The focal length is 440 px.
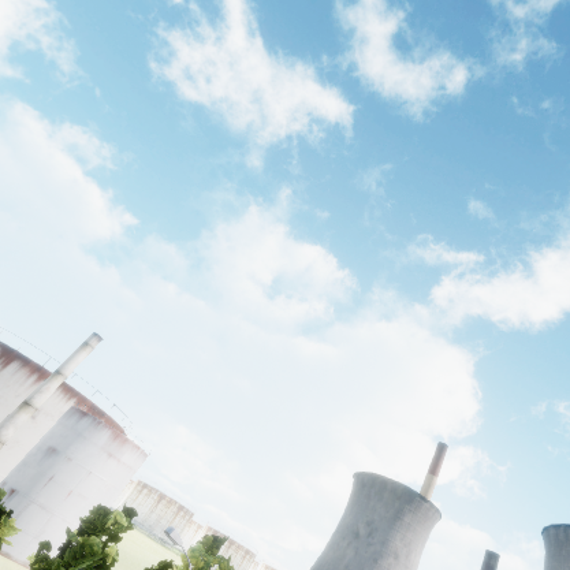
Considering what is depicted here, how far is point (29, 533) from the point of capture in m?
54.4

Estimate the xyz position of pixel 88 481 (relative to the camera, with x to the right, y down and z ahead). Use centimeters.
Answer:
(-2477, 2598, 5869)

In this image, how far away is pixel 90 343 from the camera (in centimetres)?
6200

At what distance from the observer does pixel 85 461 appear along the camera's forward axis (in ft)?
194

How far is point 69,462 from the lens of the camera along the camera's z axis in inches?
2312

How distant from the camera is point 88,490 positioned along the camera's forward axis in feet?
192

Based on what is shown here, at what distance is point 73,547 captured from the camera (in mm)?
30047

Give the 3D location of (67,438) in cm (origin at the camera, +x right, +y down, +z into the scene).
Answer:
(-2787, 2073, 6056)

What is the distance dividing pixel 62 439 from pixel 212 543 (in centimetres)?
4568

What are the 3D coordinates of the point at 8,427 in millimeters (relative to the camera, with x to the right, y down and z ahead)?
(-31657, 17233, 55029)

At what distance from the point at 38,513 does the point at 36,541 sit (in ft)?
10.4

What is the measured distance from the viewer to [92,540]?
3052cm

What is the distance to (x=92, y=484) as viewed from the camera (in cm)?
5895

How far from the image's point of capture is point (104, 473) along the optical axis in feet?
197
